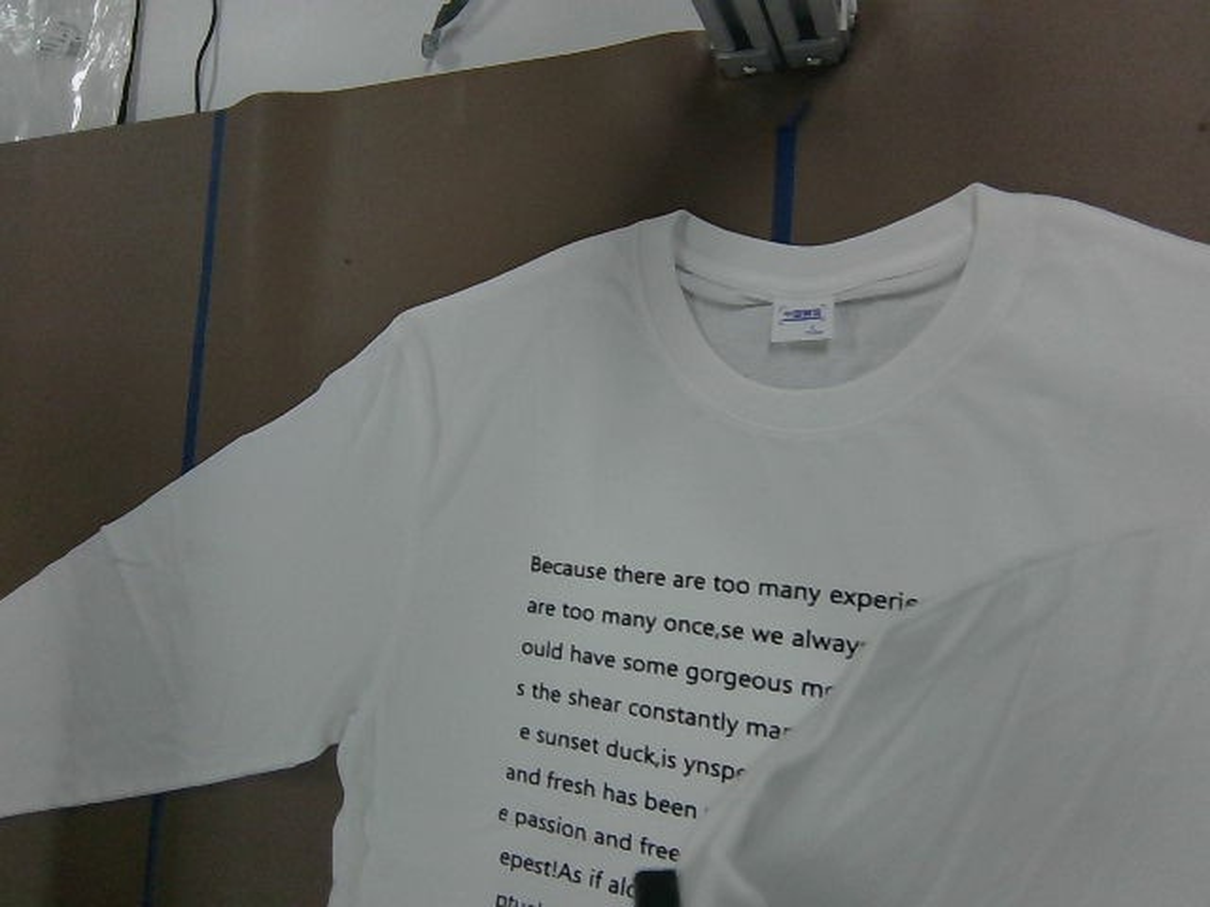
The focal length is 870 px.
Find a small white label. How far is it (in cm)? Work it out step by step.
Location: (800, 320)
Edges: (774, 321), (832, 321)
Span in the image = 832 - 774 = 58 px
True span ~ 2.9 cm
Depth = focal length * true span / span in the image = 870 * 2.9 / 58 = 43.5 cm
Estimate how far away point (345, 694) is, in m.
0.525
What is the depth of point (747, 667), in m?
0.433
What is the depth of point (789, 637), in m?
0.427
